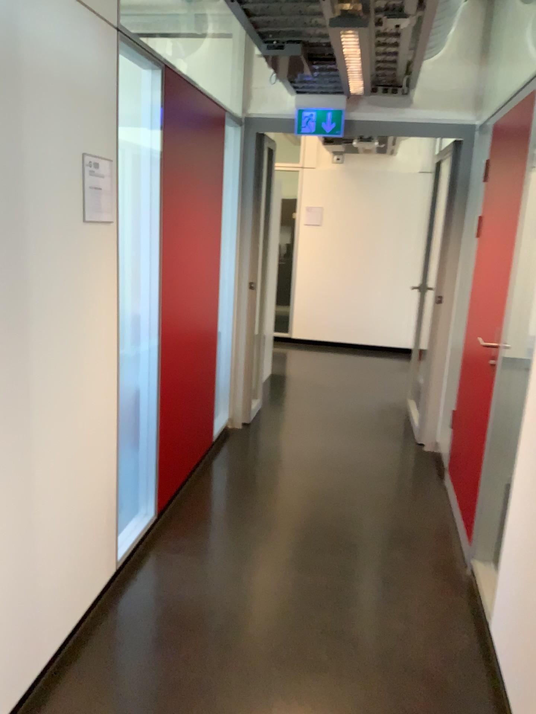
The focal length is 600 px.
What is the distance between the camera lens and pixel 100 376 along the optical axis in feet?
7.12

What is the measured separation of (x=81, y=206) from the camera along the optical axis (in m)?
1.90

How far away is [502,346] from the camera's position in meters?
2.58

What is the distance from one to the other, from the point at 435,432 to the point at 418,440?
349mm

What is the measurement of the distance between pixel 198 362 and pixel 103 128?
1673mm

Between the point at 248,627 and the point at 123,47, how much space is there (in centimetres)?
230

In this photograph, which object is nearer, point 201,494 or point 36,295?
point 36,295

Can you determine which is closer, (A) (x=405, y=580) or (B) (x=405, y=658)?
(B) (x=405, y=658)

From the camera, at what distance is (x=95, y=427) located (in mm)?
2160

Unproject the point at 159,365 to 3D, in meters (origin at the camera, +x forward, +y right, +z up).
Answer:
(2.82, -0.51, -0.08)

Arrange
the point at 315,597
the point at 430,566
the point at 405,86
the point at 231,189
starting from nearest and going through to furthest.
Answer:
the point at 315,597 < the point at 430,566 < the point at 405,86 < the point at 231,189

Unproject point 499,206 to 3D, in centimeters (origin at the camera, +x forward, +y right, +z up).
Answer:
(270, 105, 65)

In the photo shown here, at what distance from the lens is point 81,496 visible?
2.11 metres

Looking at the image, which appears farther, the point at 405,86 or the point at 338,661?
the point at 405,86

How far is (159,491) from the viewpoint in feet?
9.87

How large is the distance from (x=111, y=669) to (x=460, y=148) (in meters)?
3.51

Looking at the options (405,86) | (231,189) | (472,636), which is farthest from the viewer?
(231,189)

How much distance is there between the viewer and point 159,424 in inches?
114

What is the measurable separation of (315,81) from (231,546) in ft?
8.22

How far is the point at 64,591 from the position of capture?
2.05m

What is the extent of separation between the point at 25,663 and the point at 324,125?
11.0ft

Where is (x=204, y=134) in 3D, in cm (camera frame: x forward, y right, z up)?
(317, -33, 114)

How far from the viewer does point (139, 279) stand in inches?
103
